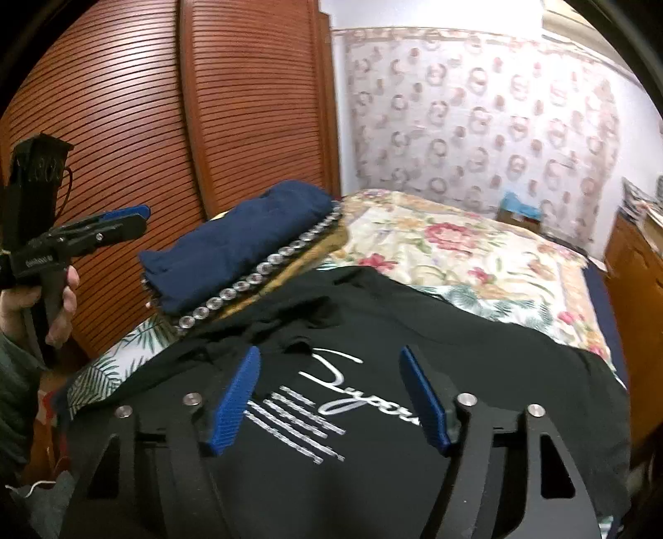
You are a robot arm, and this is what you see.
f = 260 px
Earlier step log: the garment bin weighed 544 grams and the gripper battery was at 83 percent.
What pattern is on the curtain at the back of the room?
The curtain has a pattern of rings or circles on a pale background.
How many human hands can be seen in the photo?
One
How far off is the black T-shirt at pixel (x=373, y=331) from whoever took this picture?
Approximately 31.1 centimetres.
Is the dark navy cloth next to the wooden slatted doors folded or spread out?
Folded
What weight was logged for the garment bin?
The garment bin was logged at 544 grams.
